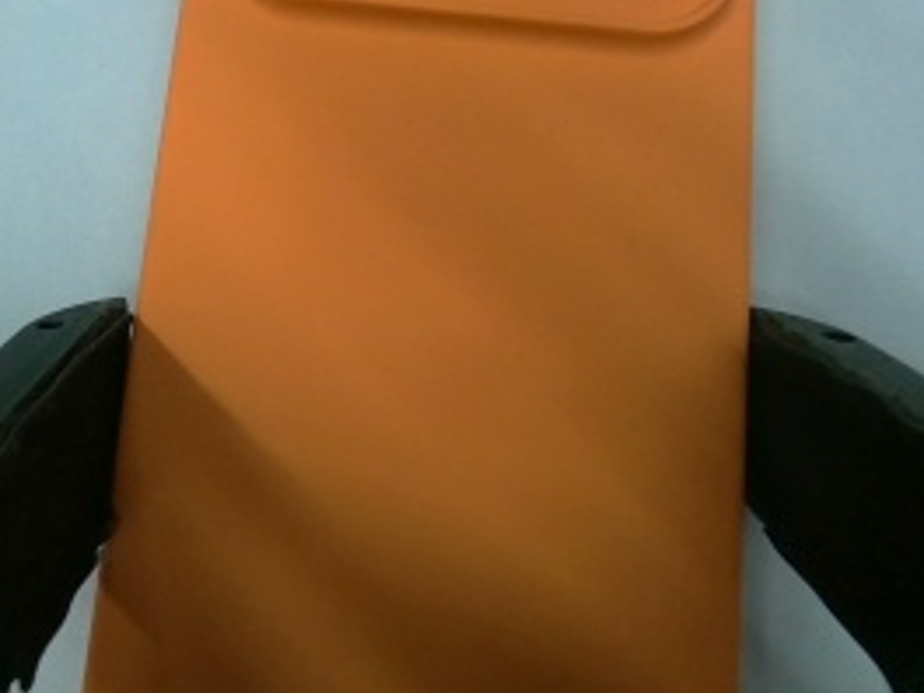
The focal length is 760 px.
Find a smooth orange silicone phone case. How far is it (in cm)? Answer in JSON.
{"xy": [432, 449], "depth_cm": 7.8}
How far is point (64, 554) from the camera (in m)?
0.07
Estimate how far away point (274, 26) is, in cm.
8.6
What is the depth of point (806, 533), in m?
0.07
